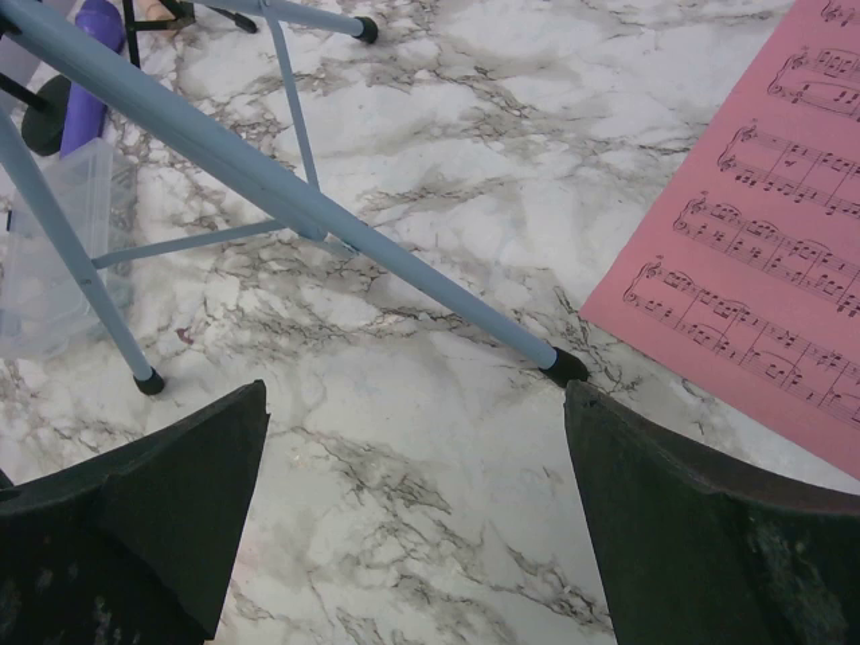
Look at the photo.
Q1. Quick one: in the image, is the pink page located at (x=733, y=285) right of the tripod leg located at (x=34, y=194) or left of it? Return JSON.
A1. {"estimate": "right"}

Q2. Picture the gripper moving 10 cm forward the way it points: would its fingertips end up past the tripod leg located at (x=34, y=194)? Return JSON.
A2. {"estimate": false}

